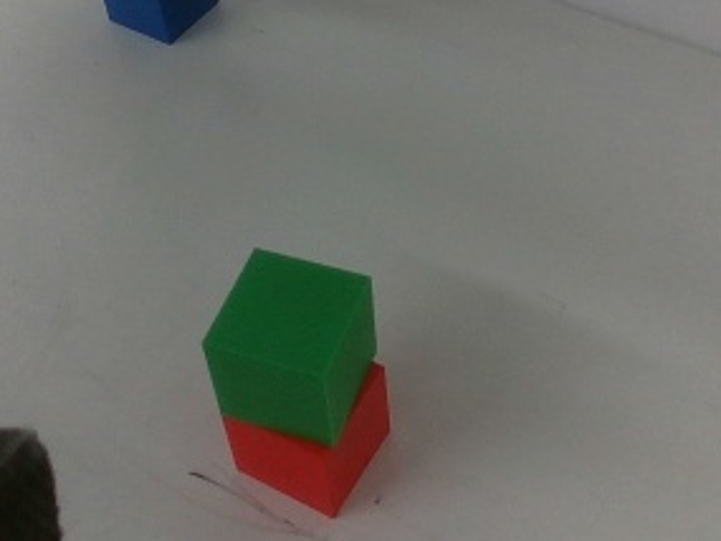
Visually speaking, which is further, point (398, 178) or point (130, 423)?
point (398, 178)

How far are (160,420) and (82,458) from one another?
0.125ft

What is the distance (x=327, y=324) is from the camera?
420 mm

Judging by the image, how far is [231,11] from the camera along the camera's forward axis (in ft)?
2.35

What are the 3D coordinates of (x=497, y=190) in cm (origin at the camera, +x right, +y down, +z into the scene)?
(7.2, -4.2, 60.3)

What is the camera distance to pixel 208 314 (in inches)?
22.13

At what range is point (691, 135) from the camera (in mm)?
622

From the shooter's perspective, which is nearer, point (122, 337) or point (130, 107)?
point (122, 337)

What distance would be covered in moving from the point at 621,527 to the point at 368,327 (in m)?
0.14

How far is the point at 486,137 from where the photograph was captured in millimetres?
630

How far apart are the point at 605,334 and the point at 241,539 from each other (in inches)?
7.55

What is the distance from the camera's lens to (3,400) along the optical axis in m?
0.54

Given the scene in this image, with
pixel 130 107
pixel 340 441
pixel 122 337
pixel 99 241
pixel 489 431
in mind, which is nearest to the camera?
pixel 340 441

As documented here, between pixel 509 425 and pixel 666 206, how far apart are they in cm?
15.8

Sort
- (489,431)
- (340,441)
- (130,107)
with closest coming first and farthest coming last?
(340,441) → (489,431) → (130,107)

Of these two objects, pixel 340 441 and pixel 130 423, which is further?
pixel 130 423

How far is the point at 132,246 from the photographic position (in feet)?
1.95

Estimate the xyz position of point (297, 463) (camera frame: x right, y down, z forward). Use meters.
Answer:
(-0.026, 0.078, 0.468)

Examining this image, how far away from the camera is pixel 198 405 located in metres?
0.53

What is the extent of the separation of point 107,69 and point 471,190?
0.24m

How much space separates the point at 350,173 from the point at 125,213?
0.12 metres

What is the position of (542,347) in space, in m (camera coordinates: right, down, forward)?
(0.085, 0.036, 0.537)

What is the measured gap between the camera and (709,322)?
0.54m
